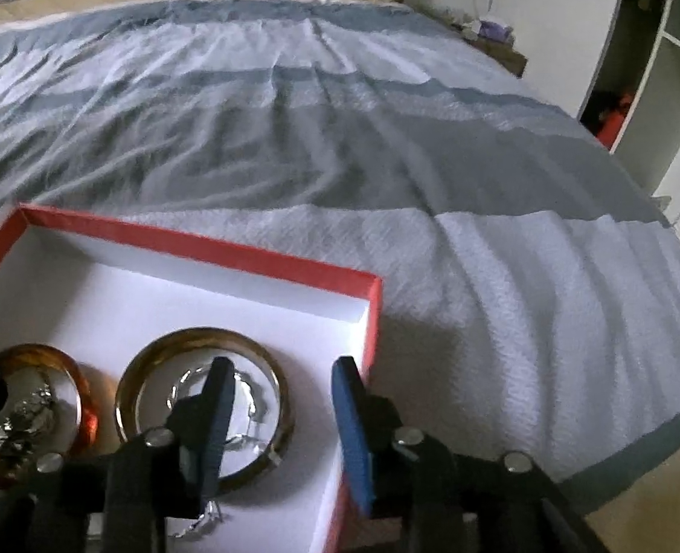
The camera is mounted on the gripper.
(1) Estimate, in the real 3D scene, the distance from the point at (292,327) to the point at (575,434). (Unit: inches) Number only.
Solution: 6.3
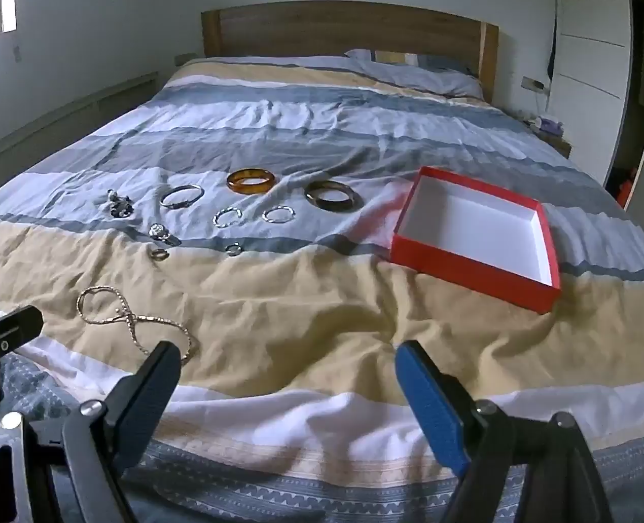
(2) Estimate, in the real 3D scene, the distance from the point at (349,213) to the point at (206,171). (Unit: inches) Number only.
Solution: 10.9
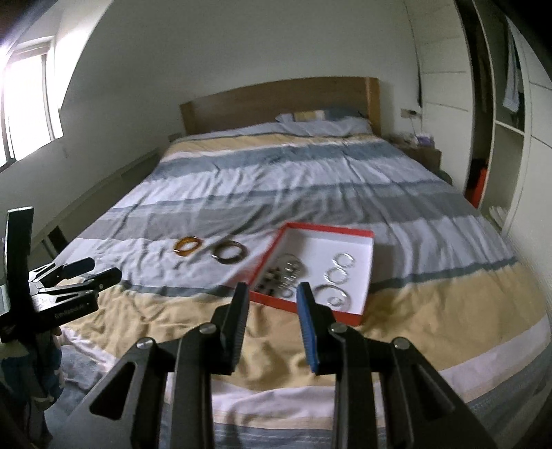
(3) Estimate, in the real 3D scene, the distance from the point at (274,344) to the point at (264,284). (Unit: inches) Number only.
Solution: 5.4
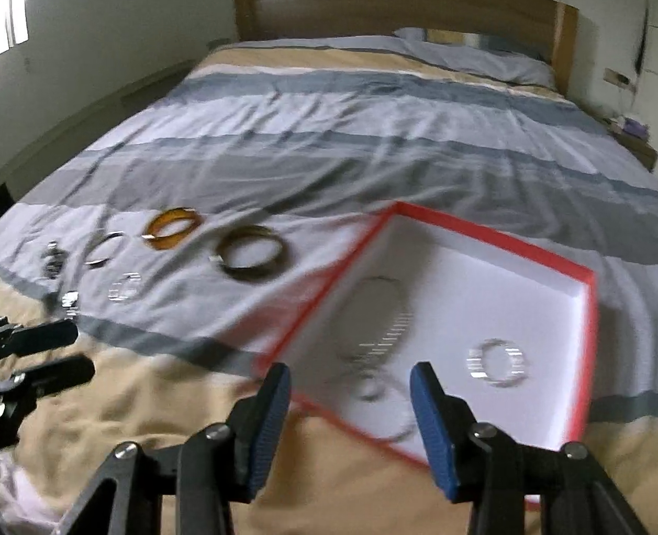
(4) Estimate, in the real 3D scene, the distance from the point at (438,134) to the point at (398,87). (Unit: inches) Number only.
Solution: 16.2
